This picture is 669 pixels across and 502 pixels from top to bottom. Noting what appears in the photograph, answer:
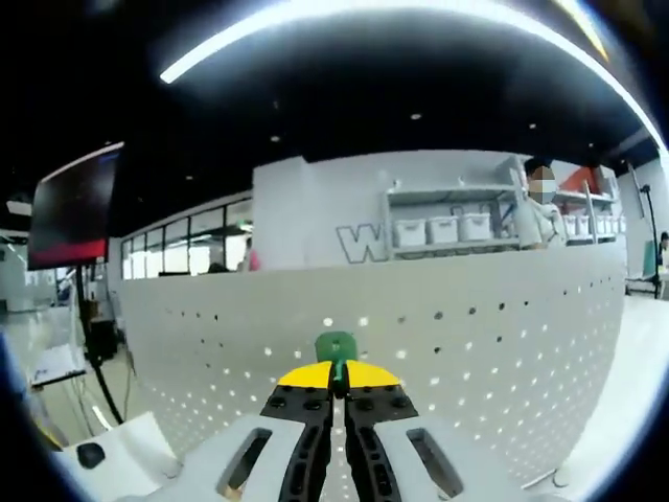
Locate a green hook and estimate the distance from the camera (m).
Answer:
(336, 348), 0.122 m

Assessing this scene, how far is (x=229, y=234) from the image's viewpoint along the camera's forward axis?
3595 millimetres

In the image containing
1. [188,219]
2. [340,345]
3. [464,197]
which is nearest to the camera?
[340,345]

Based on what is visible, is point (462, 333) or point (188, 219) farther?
point (188, 219)

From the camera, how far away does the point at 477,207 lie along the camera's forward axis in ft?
7.623

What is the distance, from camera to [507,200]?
6.975 ft

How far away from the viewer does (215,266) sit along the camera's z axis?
6.790 feet

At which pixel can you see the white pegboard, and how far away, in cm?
(470,345), 13.1 cm

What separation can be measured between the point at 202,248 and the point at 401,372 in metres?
4.492

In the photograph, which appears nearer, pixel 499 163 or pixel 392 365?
pixel 392 365

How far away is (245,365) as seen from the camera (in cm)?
16.4

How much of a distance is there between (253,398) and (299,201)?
2.673 m

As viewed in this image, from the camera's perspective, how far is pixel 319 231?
2784 millimetres

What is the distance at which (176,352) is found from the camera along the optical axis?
0.184 meters

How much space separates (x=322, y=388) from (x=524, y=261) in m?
0.163

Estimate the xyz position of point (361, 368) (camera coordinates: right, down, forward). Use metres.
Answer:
(0.011, 0.053, 0.098)

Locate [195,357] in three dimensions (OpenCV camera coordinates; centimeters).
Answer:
(-14.6, 10.1, 17.7)

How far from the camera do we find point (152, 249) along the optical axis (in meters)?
3.916

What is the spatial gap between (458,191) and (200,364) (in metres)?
2.392
